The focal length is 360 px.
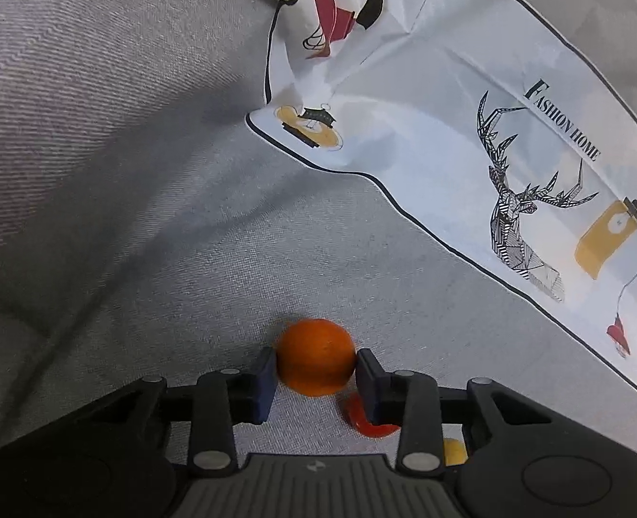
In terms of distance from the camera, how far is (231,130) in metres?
0.237

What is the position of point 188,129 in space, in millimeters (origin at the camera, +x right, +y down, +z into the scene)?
(-66, -66, 165)

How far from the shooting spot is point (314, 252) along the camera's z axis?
0.220m

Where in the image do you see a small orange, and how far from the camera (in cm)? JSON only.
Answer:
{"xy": [316, 356], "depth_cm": 14.9}

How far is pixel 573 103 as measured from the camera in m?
0.284

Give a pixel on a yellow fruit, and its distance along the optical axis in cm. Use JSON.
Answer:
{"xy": [454, 451], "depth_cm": 16.5}

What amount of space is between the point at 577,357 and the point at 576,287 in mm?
102

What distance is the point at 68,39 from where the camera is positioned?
0.063 meters

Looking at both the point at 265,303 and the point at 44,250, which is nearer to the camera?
the point at 44,250

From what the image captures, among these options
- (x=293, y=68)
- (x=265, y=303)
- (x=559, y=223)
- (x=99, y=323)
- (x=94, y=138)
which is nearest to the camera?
(x=94, y=138)

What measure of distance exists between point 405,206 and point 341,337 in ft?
0.508

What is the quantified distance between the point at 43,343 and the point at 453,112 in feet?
1.300

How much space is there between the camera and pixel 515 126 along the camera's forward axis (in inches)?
12.92

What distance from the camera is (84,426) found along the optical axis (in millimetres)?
61

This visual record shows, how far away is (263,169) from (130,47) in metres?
0.162

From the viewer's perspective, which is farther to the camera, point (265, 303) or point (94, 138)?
point (265, 303)

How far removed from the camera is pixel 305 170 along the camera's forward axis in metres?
0.256

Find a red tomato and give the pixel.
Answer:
[360, 417]

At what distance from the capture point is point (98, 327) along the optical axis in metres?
0.151

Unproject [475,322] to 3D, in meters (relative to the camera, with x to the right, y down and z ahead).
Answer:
(0.122, 0.048, 0.254)

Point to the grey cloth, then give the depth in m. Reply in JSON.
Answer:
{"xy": [136, 247], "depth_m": 0.182}
